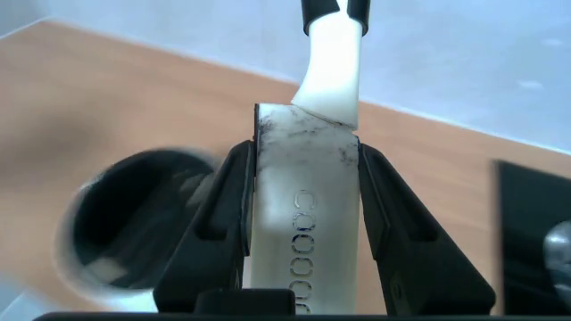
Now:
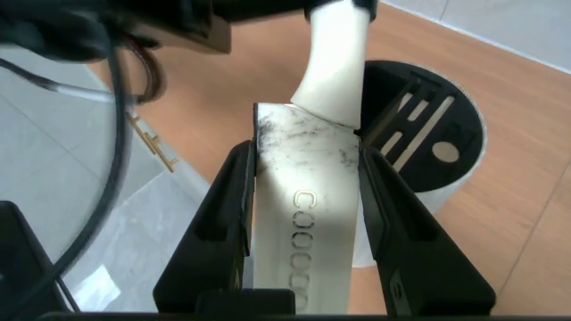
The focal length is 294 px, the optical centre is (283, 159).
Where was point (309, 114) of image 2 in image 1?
moved
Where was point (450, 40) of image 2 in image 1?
[280, 92]
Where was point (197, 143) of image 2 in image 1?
[18, 253]
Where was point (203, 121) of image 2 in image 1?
[28, 225]
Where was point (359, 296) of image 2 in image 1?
out of view
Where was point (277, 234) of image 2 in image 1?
moved
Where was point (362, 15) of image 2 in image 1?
moved
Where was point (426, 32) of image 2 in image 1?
[261, 87]
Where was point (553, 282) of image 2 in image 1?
[374, 295]
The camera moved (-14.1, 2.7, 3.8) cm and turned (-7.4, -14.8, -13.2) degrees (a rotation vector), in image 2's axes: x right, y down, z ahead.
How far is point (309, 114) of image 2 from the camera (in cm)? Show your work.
Match in image 1: it moved, so can't triangulate
Estimated depth ≈ 12.8 cm
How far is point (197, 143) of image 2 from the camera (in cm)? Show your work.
Match in image 1: (18, 253)
Lens distortion: small
Without the rotation = (18, 253) rotated by (7.4, 14.8, 13.2) degrees = (127, 158)
Shift in x = 127 - 197 = -70 px
Pixels from centre = 127 - 283 = -156 px
Depth = (focal length · move right - pixels from centre · move ahead) / shift = (294 · (-14.1) - (-156) · 3.8) / (-70) = (-4145.4 - (-592.8)) / (-70) = -3552.6 / (-70) = 50.8 cm
